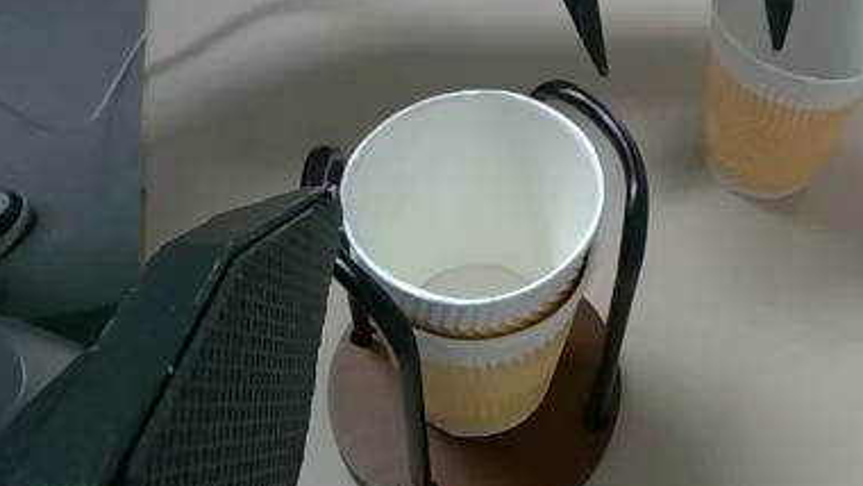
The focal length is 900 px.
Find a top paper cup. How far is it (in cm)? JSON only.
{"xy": [475, 189], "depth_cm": 28.7}
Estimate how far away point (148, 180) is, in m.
0.38
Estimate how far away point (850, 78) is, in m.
0.36
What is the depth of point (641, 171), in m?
0.26
